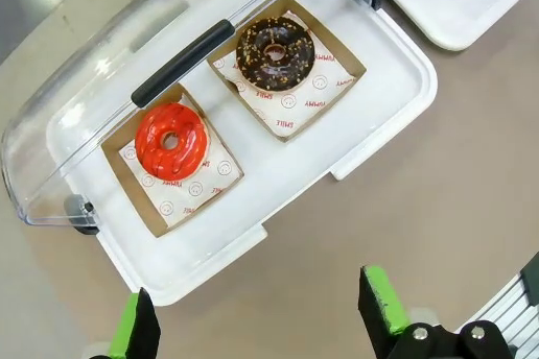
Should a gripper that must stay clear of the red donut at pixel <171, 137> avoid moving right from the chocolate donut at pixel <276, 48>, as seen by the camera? no
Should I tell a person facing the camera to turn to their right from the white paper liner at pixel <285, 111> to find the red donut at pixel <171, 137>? yes
